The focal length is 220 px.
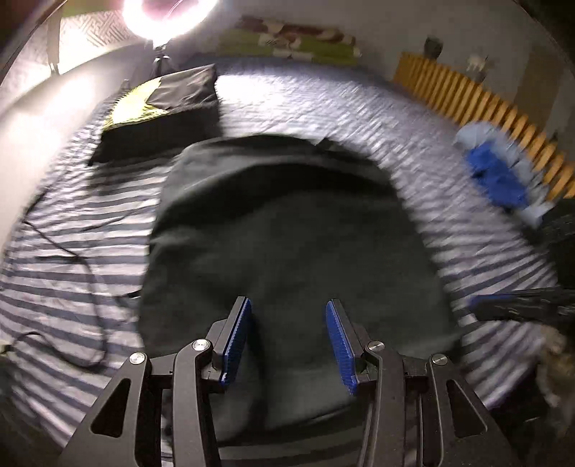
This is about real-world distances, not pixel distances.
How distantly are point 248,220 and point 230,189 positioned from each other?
3.0 cm

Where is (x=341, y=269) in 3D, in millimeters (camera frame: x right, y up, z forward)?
(40, -20, 164)

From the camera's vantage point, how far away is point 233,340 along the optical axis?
8.0 centimetres

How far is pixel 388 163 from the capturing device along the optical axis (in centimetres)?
31.5

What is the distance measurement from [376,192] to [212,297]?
188mm

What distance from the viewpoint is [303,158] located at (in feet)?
0.70

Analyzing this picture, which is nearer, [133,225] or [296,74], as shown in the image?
[133,225]

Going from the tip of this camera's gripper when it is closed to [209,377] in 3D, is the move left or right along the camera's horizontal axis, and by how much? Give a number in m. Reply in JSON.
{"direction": "left", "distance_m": 0.027}

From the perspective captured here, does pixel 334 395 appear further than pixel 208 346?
Yes

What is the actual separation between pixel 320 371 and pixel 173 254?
125 millimetres

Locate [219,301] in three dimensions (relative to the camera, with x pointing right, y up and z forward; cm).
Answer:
(-4.4, -3.8, 13.4)

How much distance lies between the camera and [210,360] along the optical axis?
2.80 inches

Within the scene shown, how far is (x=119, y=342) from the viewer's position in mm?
137

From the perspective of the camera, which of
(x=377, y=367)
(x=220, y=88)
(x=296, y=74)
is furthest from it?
(x=296, y=74)

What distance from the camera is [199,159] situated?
0.20 metres

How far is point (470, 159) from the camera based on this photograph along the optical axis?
1.365 ft

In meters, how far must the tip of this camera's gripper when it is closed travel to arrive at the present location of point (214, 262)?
0.06

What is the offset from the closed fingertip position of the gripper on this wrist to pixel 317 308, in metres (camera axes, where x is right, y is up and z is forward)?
(0.020, -0.009, 0.012)

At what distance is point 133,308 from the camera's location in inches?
6.19

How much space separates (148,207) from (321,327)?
0.23 m

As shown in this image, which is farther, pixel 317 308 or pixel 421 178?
pixel 421 178

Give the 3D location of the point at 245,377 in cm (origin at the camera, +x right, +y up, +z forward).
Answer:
(-2.5, -7.8, 11.0)

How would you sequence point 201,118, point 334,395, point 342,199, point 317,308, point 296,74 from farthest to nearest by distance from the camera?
point 296,74 > point 201,118 > point 342,199 > point 317,308 > point 334,395

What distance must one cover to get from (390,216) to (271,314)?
15.2cm

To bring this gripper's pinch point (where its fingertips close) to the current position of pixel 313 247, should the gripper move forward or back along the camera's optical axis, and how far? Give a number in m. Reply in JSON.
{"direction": "forward", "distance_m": 0.040}

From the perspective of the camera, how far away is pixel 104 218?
0.680 feet

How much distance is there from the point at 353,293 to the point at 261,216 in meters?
0.09
